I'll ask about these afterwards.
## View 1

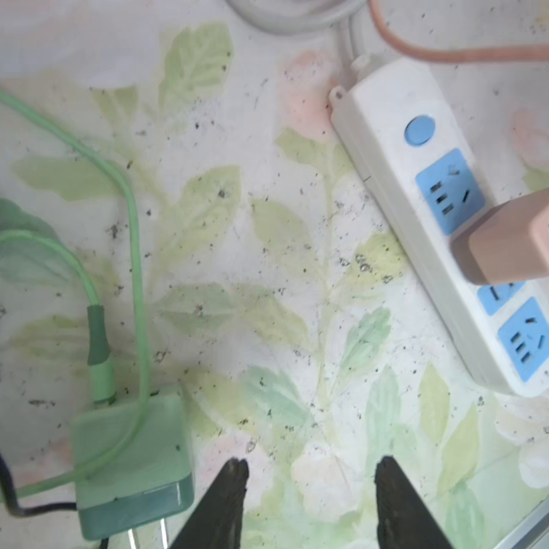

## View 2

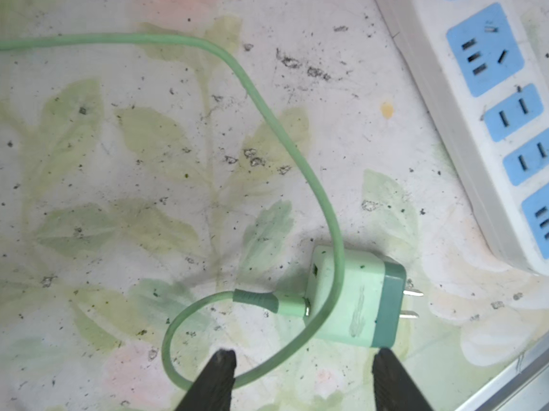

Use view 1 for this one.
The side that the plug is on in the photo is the right.
